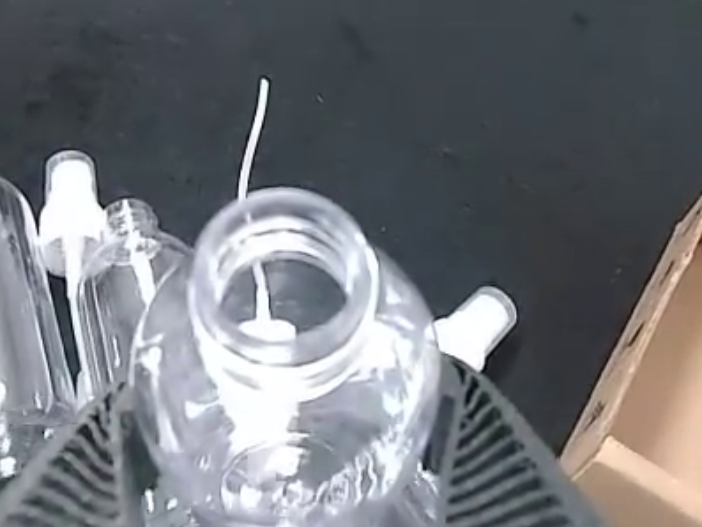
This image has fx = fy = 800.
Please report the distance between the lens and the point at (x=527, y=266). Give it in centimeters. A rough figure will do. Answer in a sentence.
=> The camera is separated from the point at (x=527, y=266) by 29 cm.
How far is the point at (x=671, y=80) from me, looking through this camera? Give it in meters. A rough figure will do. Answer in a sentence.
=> Measured from the camera, the point at (x=671, y=80) is 0.35 m away.
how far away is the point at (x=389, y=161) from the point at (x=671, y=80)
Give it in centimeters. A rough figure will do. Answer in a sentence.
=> The distance from the point at (x=671, y=80) to the point at (x=389, y=161) is 14 cm.
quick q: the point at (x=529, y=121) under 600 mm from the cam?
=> Yes
